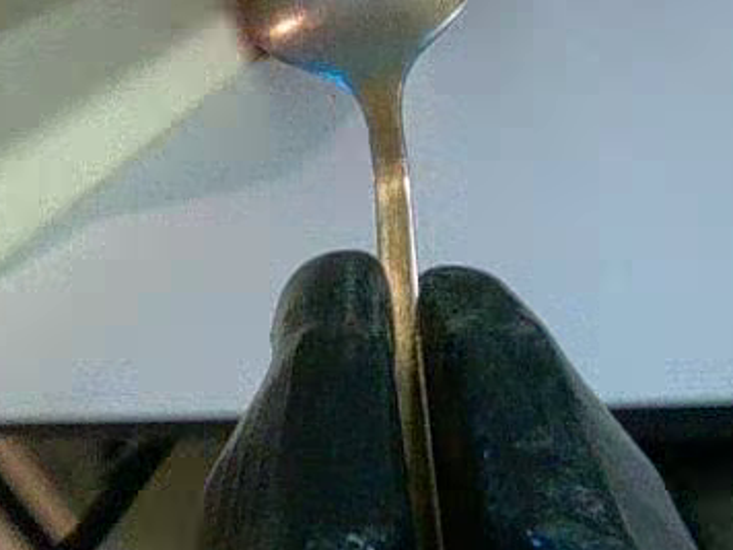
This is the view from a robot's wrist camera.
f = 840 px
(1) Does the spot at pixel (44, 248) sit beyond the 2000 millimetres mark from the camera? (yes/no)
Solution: No
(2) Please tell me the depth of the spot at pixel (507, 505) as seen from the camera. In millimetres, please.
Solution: 61 millimetres
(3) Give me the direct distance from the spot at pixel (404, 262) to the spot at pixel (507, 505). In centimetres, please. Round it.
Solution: 5 centimetres
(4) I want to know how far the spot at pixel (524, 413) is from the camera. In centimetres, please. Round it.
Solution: 7 centimetres
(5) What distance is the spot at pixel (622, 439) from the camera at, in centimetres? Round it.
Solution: 7 centimetres
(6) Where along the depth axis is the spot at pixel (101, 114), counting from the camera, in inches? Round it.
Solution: 34 inches
